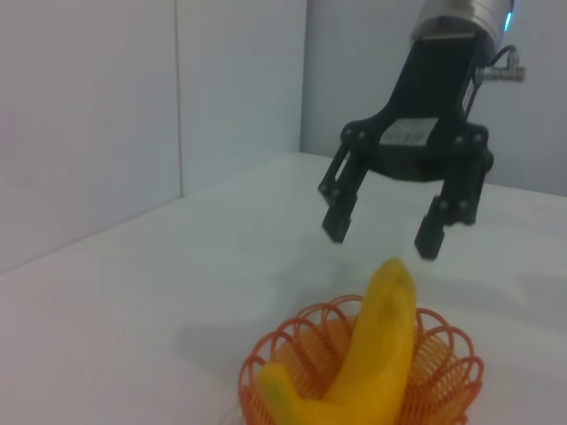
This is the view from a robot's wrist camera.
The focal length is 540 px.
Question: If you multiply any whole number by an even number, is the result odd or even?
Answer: Always even

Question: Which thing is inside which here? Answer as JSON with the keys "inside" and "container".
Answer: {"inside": "yellow banana-like fruit", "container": "orange-red basket"}

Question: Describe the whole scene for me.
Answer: A black two-fingered gripper hangs above an orange-red basket with a looped rim, which has yellow banana-like fruit in it. The basket sits on a plain white surface. Pale panels or walls stand behind it.

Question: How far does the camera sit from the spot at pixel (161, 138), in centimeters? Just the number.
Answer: 69.3

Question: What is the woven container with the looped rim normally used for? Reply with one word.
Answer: Storage

